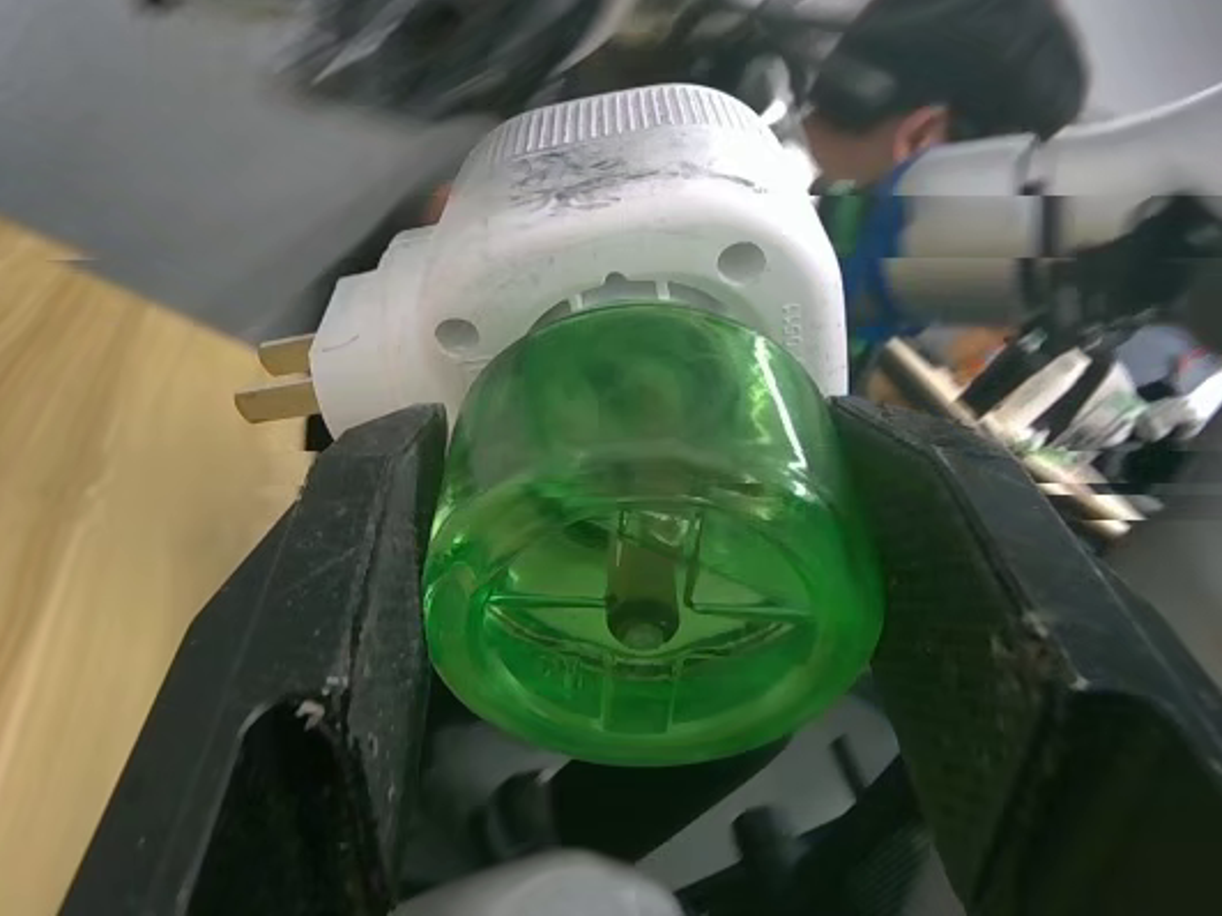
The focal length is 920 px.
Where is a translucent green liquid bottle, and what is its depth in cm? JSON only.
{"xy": [650, 581], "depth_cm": 8.3}
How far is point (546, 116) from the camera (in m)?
0.129
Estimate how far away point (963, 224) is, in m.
0.298
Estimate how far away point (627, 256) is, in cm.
10.5
